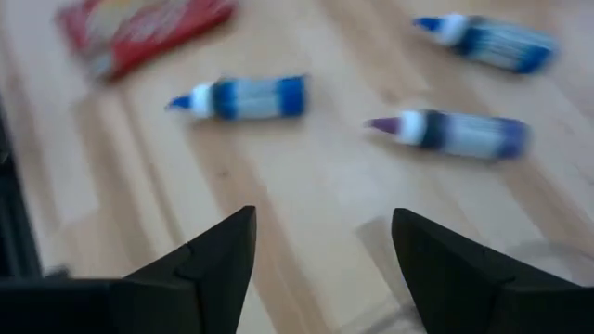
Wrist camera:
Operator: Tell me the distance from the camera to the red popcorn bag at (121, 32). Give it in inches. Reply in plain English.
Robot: The estimated depth of the red popcorn bag from the camera is 11.4 in.
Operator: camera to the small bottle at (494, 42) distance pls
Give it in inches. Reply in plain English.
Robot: The small bottle at (494, 42) has a depth from the camera of 10.6 in.
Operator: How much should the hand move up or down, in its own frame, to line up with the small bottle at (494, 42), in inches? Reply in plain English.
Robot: The gripper's vertical error to the small bottle at (494, 42), expressed in its own frame, is 2.7 in up.
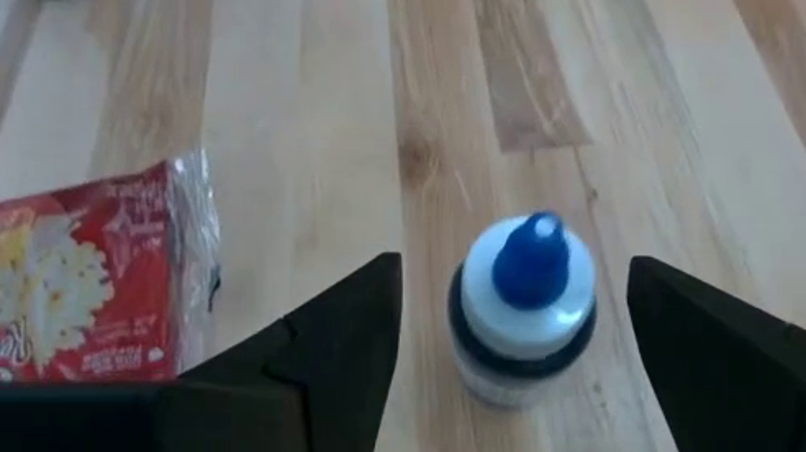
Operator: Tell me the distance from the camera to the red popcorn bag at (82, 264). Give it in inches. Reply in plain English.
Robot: The estimated depth of the red popcorn bag from the camera is 7.6 in.
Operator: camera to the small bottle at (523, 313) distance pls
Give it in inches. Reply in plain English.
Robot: The small bottle at (523, 313) has a depth from the camera of 4.0 in.
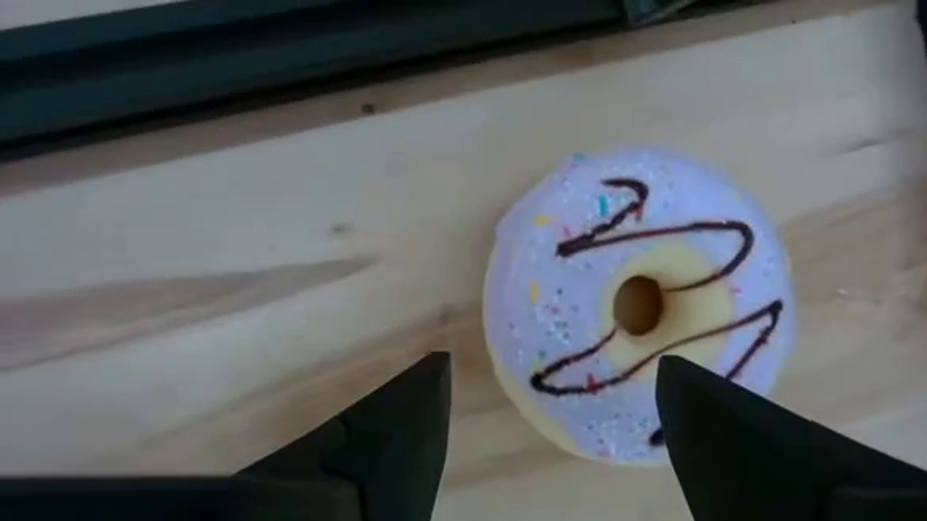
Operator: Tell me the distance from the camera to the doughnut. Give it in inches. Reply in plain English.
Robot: The estimated depth of the doughnut from the camera is 5.0 in.
